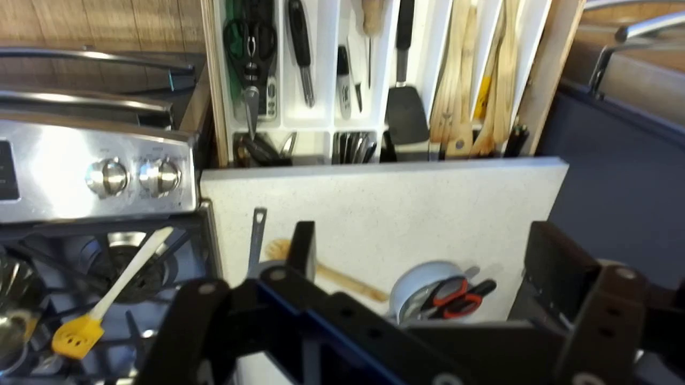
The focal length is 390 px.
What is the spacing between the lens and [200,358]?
8.6 cm

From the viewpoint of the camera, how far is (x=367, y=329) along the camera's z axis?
88 millimetres

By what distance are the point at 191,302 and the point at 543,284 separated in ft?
0.403

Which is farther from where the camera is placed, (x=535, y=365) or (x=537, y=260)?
(x=537, y=260)

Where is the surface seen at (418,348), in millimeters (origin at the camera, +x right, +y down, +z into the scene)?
(15, 31, 79)

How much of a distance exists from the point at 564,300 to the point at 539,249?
0.023 metres

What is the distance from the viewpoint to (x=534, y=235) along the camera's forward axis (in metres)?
0.155

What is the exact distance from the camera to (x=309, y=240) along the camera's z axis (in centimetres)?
14.2

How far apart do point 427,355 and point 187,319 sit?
5.9 centimetres

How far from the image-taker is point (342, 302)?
0.318 ft

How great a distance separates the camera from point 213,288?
10.9 centimetres

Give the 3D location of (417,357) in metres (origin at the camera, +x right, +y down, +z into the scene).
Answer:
(0.014, 0.032, 0.076)

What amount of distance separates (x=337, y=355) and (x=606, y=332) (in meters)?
0.059

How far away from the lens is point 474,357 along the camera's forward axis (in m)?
0.087

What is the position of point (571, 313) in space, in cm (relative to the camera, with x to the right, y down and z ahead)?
(7.5, 4.0, 13.0)

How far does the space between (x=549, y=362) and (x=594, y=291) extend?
0.100ft

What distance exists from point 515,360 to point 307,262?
0.223 ft

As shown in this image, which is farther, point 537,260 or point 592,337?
point 537,260

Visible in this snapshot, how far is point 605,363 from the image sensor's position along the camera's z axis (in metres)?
0.075

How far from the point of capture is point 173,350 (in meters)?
0.087
